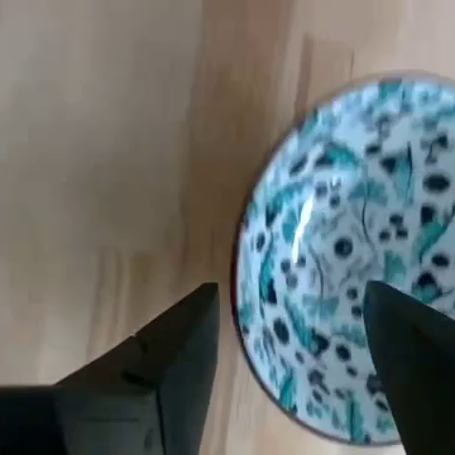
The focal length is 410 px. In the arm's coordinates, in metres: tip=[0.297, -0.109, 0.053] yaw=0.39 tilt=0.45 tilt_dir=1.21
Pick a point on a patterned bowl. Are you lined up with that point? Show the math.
Patterned bowl: pixel (394, 200)
Going straight down, the gripper lands at: (233, 266)
Offset right in the image ≈ 0.067 m
Offset up in the image ≈ 0.028 m
Image right, in the arm's axes = (cos(yaw), sin(yaw)) = (cos(0.39), sin(0.39)) = (0.925, 0.380)
Image up, in the arm's axes = (-sin(yaw), cos(yaw)) = (-0.380, 0.925)
Move = offset right · image right + offset up · image up = 0.067 · (0.925, 0.380) + 0.028 · (-0.380, 0.925) = (0.051, 0.051) m
Target = tip + move = (0.297, -0.109) + (0.051, 0.051) = (0.348, -0.058) m
Length of the move = √(0.051² + 0.051²) = 0.072 m
Lined up (within 0.02 m)? 0.072 ≥ 0.02, so no
